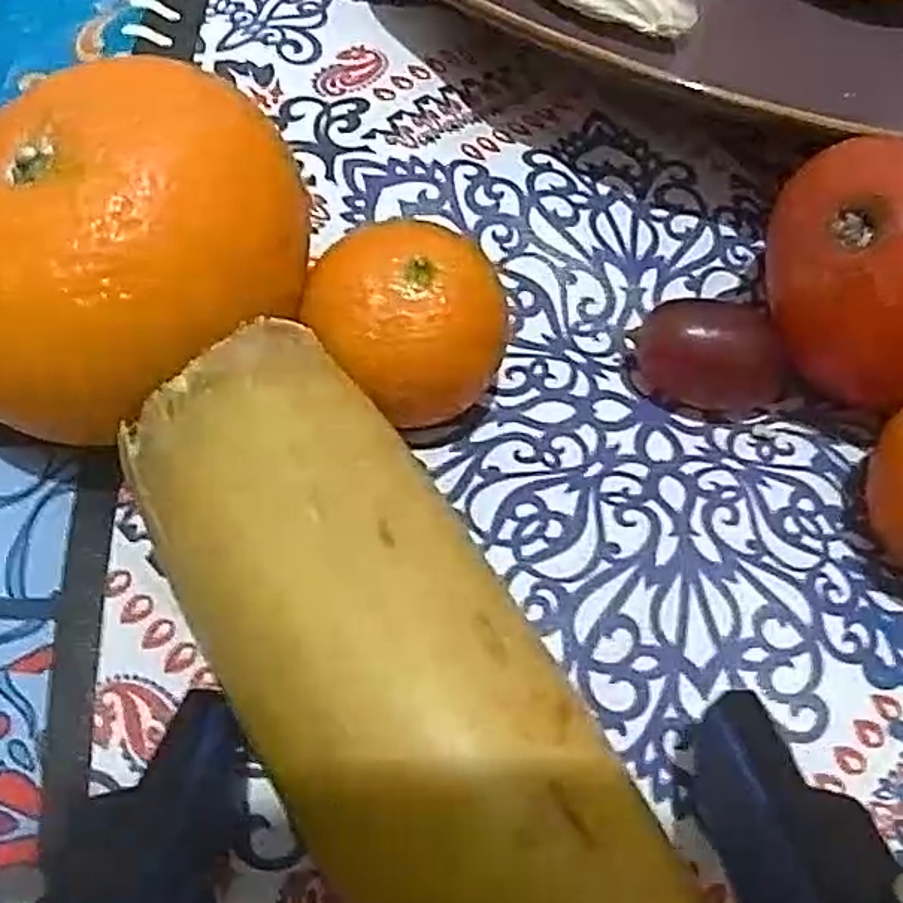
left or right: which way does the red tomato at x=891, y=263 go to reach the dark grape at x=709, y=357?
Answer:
left
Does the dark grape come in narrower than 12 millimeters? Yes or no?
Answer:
no
